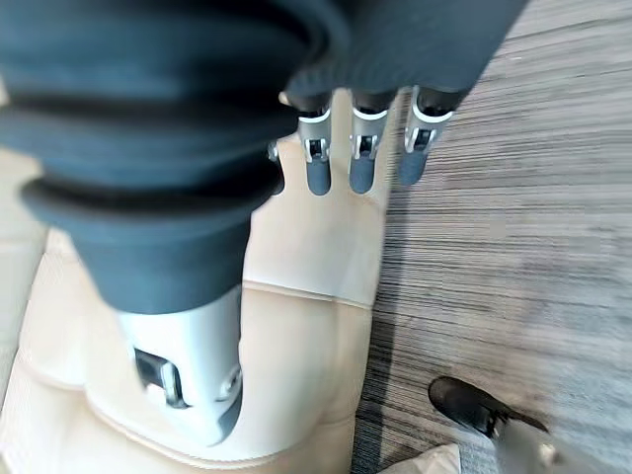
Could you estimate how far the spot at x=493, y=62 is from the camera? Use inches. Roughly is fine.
26 in
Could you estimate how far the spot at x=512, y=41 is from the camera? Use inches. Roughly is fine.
26 in
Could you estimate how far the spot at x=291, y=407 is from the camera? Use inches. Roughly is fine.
14 in
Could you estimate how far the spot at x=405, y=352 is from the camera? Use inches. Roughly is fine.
25 in
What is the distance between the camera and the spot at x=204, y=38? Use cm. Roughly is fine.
4 cm
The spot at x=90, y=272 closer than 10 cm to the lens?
yep
